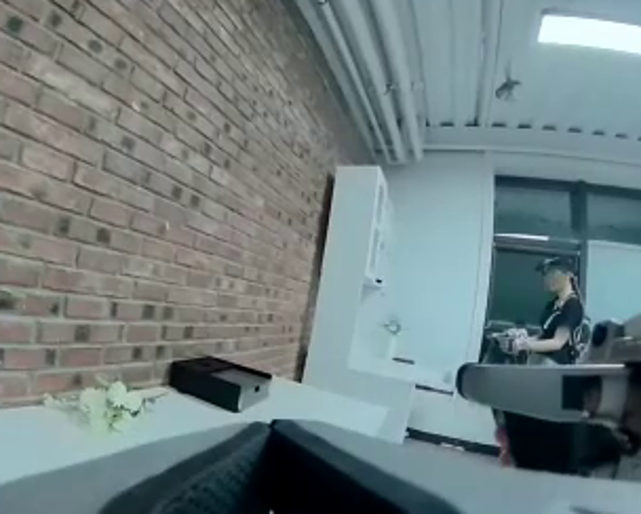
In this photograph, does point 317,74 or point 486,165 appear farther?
point 486,165

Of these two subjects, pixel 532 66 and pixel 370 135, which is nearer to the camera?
pixel 532 66

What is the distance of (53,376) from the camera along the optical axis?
20.97 inches

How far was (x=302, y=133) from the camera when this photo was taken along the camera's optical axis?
5.232ft

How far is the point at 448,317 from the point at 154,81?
272.2cm

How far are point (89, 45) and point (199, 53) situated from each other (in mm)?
387

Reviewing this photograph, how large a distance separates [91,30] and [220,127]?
1.672 feet

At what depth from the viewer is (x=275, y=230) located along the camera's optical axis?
1.43 m

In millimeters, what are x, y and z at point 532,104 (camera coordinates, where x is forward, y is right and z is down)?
(2448, 1859, -1321)

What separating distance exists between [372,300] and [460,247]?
1.14m

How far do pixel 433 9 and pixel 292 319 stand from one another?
2093 mm

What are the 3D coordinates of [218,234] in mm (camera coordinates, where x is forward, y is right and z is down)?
(1058, -350, -79)

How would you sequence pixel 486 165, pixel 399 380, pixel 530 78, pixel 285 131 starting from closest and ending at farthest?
pixel 285 131
pixel 399 380
pixel 530 78
pixel 486 165

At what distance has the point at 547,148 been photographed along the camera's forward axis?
270.0 cm

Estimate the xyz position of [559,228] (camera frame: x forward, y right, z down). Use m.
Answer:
(2.914, 2.416, -0.302)

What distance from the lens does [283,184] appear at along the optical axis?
1454 millimetres

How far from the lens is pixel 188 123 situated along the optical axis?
868mm

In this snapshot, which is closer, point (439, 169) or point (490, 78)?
point (490, 78)

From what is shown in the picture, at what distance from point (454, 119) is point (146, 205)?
2.99m

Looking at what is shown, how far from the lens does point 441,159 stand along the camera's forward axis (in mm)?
3050

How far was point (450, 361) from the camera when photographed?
104.13 inches

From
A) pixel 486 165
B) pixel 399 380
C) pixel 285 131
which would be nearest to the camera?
pixel 285 131

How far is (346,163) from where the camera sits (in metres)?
2.31
